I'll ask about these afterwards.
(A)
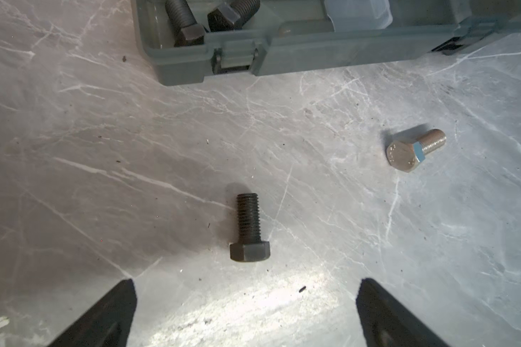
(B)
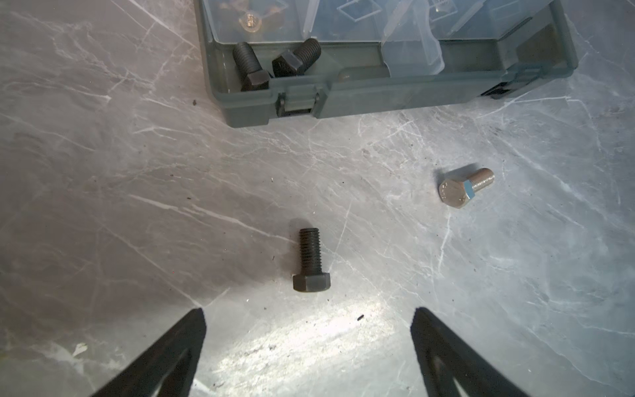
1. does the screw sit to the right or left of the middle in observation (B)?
Right.
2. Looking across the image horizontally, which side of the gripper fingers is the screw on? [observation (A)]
Right.
